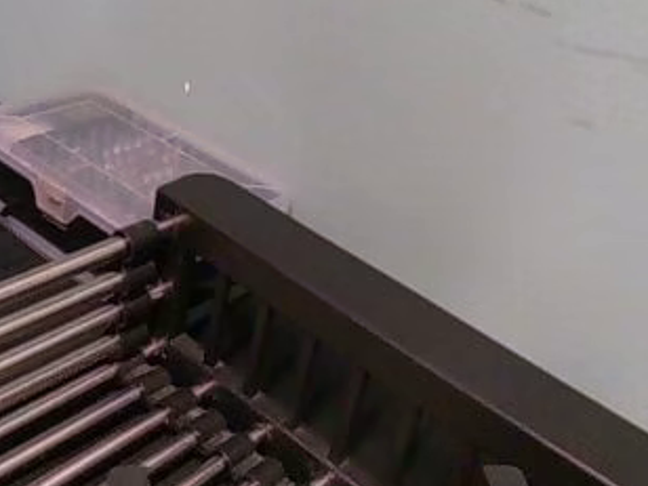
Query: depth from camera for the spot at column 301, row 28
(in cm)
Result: Depth: 39.1 cm.
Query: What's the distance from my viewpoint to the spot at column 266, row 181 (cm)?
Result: I'd estimate 43.8 cm.
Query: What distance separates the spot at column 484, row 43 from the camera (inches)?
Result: Roughly 13.2 in.
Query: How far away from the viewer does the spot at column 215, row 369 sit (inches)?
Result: Looks like 13.6 in.
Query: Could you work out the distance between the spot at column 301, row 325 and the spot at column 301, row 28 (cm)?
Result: Best guess: 16.1 cm.
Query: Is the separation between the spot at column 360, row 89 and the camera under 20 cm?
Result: No.
